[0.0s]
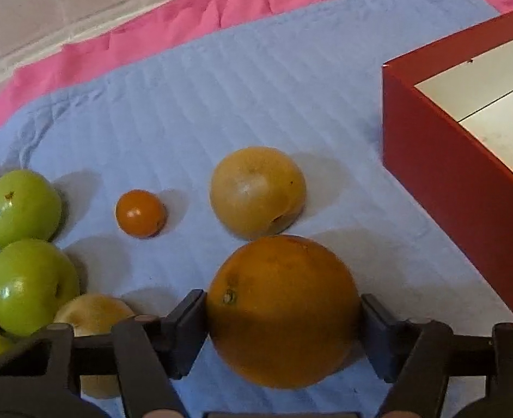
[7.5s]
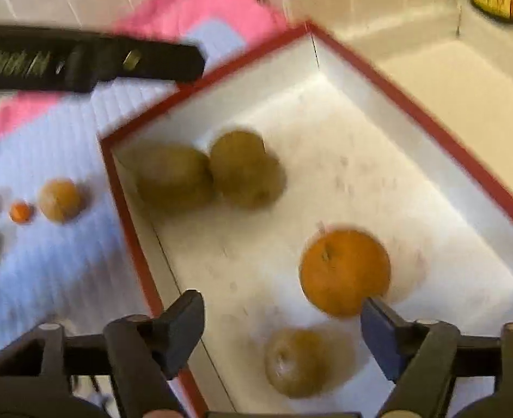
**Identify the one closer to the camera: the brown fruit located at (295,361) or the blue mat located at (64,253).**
Comparing how far the brown fruit located at (295,361) and the blue mat located at (64,253) are from the camera, the nearer is the brown fruit.

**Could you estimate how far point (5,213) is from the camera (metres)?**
In camera coordinates, point (5,213) has a depth of 0.402 meters.

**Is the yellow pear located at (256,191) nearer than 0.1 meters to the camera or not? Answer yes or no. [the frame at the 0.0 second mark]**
No.

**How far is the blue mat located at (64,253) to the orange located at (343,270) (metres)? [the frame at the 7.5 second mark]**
The vector from the blue mat located at (64,253) to the orange located at (343,270) has a length of 0.263 meters.

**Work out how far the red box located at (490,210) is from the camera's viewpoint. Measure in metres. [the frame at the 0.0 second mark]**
In camera coordinates, the red box located at (490,210) has a depth of 0.146 meters.

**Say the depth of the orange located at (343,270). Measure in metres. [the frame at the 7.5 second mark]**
From the look of it, the orange located at (343,270) is 0.235 meters from the camera.

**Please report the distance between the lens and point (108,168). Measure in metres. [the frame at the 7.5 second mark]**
Point (108,168) lies at roughly 0.328 meters from the camera.

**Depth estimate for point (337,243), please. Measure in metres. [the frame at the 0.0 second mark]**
Point (337,243) lies at roughly 0.192 meters from the camera.

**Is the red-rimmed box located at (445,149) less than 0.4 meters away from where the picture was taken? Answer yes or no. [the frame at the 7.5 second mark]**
Yes.

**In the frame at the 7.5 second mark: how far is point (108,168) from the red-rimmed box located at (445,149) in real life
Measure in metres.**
Going straight from the red-rimmed box located at (445,149) to point (108,168) covers 0.265 meters.

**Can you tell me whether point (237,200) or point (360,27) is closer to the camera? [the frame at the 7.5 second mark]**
Between point (237,200) and point (360,27), the one closer to the camera is point (237,200).

